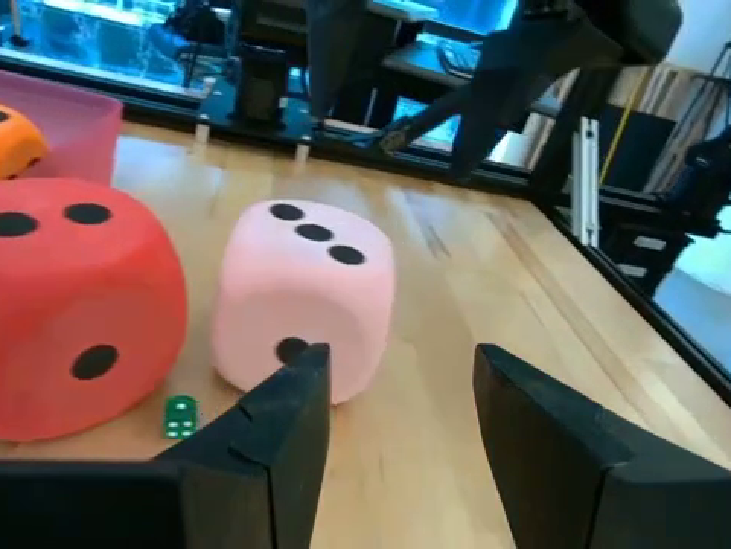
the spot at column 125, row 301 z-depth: 18.6 centimeters
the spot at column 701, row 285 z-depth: 293.1 centimeters
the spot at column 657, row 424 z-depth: 31.6 centimeters
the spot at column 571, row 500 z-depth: 6.7 centimeters
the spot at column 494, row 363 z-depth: 9.4 centimeters
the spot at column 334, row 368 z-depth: 23.4 centimeters
